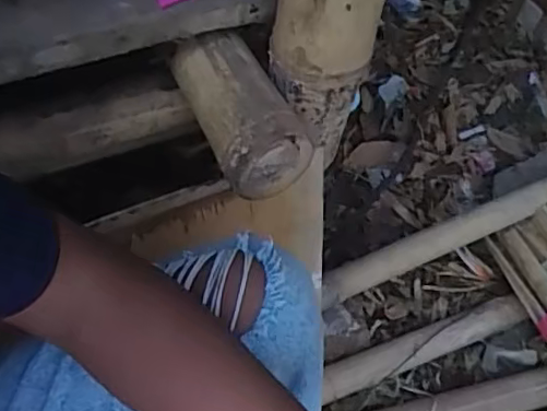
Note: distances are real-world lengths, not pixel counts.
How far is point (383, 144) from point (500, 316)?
0.388 metres

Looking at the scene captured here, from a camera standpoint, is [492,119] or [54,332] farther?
[492,119]

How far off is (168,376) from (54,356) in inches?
4.45

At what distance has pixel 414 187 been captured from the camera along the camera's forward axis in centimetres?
115.8

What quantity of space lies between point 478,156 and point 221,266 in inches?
34.75

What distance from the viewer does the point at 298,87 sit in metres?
0.551

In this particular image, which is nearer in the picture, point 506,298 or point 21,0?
point 21,0

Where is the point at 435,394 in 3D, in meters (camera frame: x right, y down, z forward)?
(0.226, 0.263, 0.910)

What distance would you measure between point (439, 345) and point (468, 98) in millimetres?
567

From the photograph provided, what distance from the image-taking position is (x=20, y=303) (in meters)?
0.346

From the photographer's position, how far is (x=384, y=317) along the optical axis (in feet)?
3.264

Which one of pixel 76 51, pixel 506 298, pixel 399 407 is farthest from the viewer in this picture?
pixel 506 298

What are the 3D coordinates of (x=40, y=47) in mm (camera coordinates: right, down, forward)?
(-176, -119, 485)

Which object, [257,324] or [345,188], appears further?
[345,188]

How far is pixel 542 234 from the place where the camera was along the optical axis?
0.971 meters

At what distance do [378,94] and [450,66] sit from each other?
7.59 inches

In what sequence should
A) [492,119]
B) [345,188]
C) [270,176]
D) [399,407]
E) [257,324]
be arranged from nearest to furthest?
[257,324] → [270,176] → [399,407] → [345,188] → [492,119]

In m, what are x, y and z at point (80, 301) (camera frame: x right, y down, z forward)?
(-0.111, 0.055, 0.374)

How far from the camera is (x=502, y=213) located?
39.05 inches

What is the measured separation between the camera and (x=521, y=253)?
97.3cm

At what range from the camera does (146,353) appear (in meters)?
0.375

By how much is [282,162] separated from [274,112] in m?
0.056

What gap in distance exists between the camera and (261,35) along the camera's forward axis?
1.851ft
